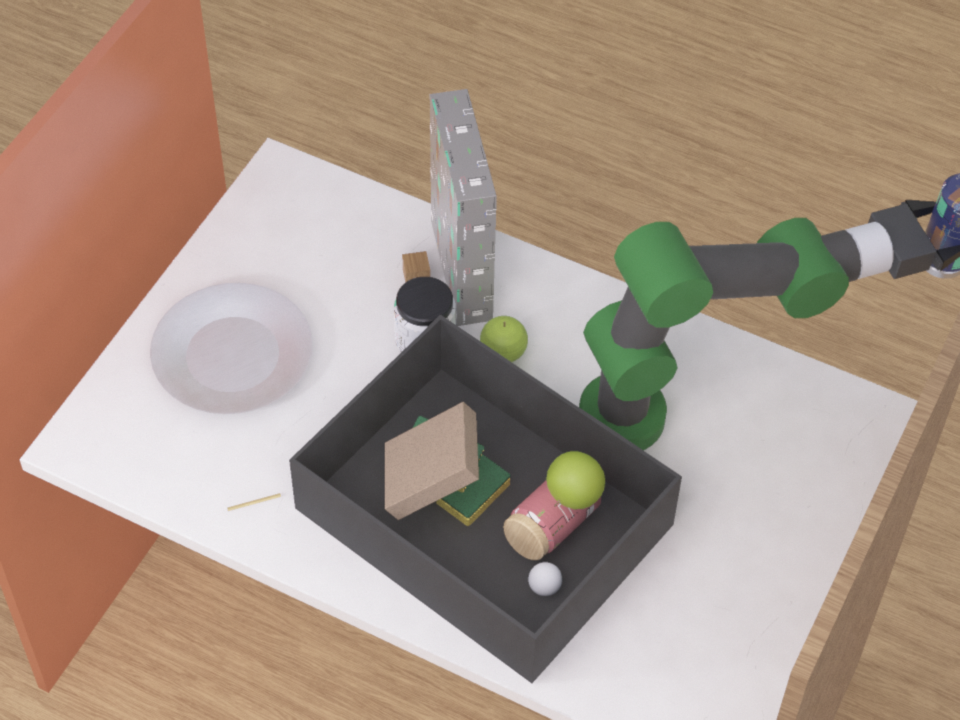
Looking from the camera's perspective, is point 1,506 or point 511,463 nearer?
point 511,463

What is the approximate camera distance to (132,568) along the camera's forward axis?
3.473 metres

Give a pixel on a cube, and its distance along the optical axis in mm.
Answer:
[415, 265], 2848 mm

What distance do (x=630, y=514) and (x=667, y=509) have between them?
8.5cm

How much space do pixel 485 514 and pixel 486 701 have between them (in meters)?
0.791

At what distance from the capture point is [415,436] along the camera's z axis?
2568mm

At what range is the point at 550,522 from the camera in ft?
8.384

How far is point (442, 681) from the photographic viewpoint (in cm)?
337.0

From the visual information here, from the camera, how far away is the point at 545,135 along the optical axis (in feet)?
13.396

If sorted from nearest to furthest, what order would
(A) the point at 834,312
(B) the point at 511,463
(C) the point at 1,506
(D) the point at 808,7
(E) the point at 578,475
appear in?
(E) the point at 578,475
(B) the point at 511,463
(C) the point at 1,506
(A) the point at 834,312
(D) the point at 808,7

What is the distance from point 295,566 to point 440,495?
0.234 meters

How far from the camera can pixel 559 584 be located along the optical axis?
2558mm

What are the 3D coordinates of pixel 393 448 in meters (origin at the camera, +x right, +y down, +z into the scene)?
(-0.111, 0.114, 2.581)

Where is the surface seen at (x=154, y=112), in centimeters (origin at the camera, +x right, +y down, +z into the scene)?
(-46.7, -35.5, 288.2)

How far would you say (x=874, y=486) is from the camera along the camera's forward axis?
2.685 meters

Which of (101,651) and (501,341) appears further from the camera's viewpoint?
(101,651)

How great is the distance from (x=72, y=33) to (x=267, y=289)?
161.4 centimetres

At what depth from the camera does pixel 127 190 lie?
9.514 ft

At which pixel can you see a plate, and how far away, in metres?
[231,348], 2.799 metres
